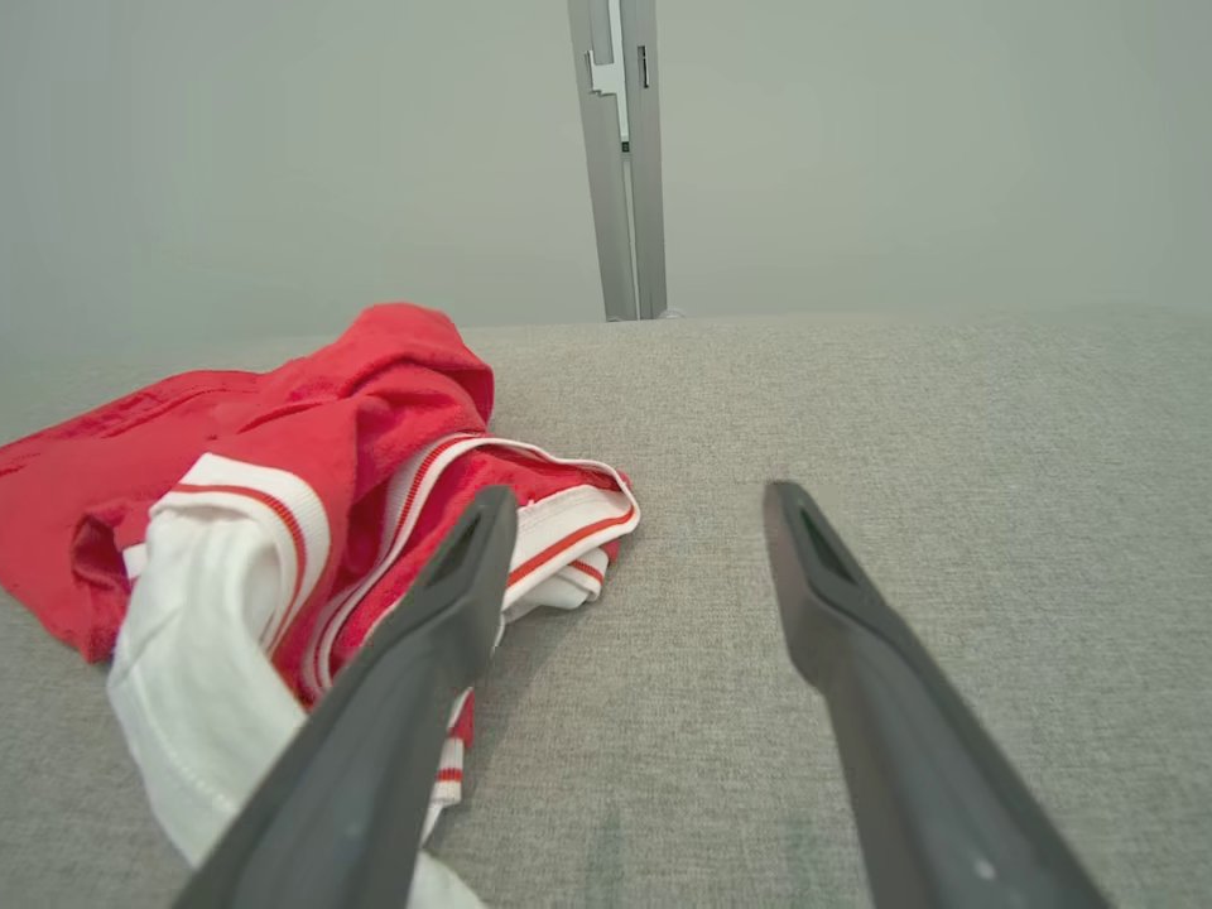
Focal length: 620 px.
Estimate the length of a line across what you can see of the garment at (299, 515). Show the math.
Actual span: about 16.9 cm
Edge pixels: (85, 659), (493, 386)
Span in the image = sqrt((493 - 85)^2 + (659 - 386)^2) = 491 px
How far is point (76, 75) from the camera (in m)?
0.62
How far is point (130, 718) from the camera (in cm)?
13.6
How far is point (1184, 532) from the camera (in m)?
0.22
